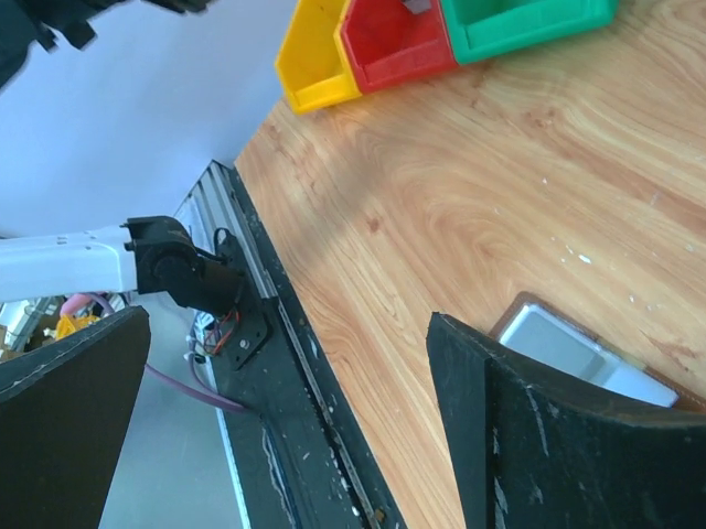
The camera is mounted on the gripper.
more distant of the spot at pixel column 311, row 287 / the spot at pixel column 423, row 280: The spot at pixel column 311, row 287.
the spot at pixel column 157, row 478 distance from viewpoint: 57.1 centimeters.
distance from camera to the spot at pixel column 461, row 140: 42.9 centimeters.
